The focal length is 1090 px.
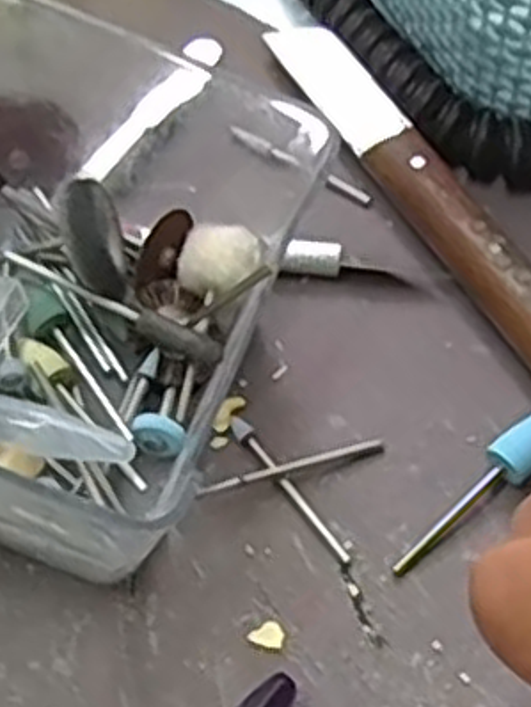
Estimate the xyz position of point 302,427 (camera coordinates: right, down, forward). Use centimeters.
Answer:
(0.8, 1.7, 25.0)

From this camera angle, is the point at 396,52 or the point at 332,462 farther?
the point at 396,52

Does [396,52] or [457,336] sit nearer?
[457,336]

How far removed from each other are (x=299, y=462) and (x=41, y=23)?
0.107 m

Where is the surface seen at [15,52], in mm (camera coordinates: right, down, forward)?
(-53, -64, 231)

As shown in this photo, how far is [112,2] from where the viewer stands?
323 mm

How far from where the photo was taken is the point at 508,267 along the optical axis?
25.5cm

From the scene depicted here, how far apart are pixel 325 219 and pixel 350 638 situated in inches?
4.34

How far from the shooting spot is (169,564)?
23.3 centimetres

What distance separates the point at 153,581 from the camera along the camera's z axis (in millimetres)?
231

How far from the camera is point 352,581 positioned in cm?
22.9

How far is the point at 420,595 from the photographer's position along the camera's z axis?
227 millimetres

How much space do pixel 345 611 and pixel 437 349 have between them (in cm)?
6.9

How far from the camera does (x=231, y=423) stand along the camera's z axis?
0.815 feet

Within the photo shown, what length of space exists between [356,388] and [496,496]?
0.133 ft

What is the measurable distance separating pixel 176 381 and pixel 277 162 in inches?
3.20

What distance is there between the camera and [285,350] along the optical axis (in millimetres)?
260

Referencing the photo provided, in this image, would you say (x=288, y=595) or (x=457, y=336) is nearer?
(x=288, y=595)

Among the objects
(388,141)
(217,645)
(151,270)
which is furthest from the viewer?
(388,141)

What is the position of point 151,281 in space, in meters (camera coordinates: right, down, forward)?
(-0.026, -0.016, 0.247)

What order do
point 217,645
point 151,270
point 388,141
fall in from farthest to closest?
point 388,141 → point 151,270 → point 217,645

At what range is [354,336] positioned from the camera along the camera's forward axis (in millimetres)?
263

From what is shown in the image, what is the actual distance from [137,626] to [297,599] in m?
0.034
